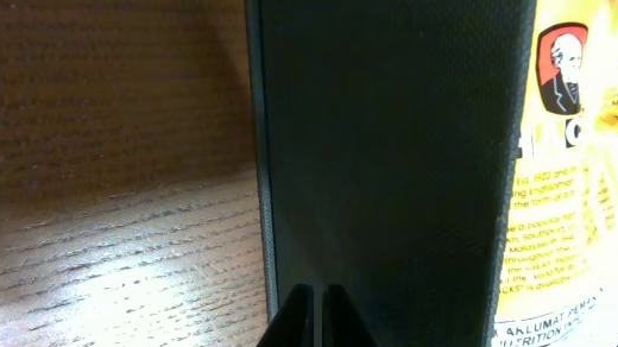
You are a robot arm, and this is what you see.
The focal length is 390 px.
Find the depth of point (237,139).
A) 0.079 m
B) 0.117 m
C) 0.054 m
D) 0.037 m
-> B)
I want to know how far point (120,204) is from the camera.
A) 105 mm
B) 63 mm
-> A)
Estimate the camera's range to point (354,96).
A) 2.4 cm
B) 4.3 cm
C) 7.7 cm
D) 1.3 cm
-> C)
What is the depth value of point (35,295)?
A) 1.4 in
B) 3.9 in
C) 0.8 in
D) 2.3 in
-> B)
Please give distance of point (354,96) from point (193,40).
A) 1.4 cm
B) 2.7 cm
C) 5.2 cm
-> C)
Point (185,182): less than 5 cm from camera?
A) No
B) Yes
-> A)
